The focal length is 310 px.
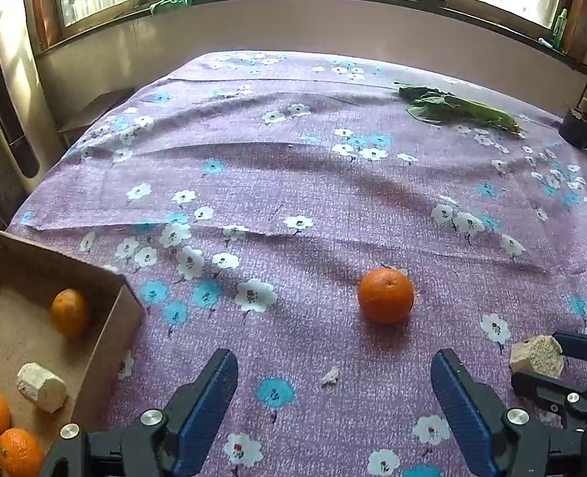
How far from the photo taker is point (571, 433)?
46 mm

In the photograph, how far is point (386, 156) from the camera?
0.299m

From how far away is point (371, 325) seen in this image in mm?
183

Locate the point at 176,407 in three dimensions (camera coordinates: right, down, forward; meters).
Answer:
(-0.035, 0.047, 0.076)

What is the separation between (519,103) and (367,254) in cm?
51.6

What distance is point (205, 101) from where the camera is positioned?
40.5 centimetres

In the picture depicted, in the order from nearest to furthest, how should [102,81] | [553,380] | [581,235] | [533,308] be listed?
[553,380] → [533,308] → [581,235] → [102,81]

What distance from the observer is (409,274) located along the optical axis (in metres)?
0.203

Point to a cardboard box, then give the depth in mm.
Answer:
[124, 305], 168 mm

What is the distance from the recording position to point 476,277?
7.84 inches

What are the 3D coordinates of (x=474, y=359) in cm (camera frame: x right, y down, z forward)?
(11.2, 7.4, 16.0)

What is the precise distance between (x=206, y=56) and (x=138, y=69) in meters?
0.990

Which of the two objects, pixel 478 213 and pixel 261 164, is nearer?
pixel 478 213

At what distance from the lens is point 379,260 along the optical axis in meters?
0.212

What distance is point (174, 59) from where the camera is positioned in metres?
1.171

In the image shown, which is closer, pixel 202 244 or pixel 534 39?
pixel 202 244

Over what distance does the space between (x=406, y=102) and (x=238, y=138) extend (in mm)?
245

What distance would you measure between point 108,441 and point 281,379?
11.4cm
